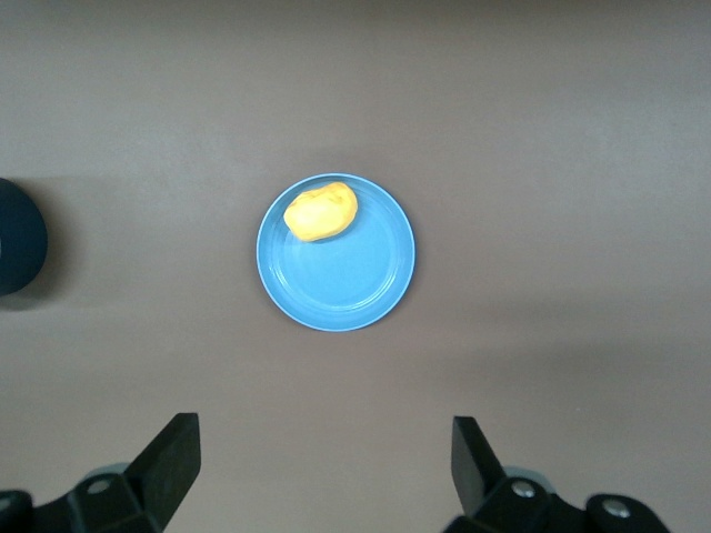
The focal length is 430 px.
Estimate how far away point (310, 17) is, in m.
0.534
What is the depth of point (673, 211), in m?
0.543
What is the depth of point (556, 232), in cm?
55.0
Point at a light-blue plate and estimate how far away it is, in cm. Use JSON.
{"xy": [339, 282], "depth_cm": 56.0}
